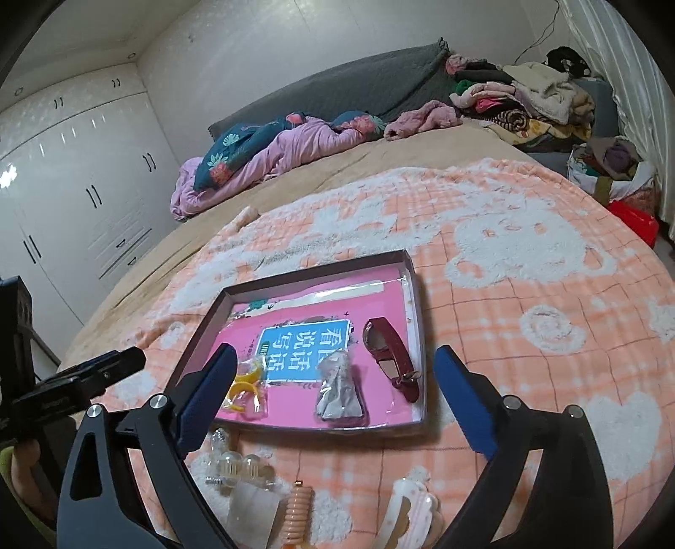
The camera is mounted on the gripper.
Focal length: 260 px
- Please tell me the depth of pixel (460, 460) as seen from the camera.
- Approx. 144 mm
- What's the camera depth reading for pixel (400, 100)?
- Approx. 1510 mm
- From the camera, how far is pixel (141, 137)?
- Approx. 1889 mm
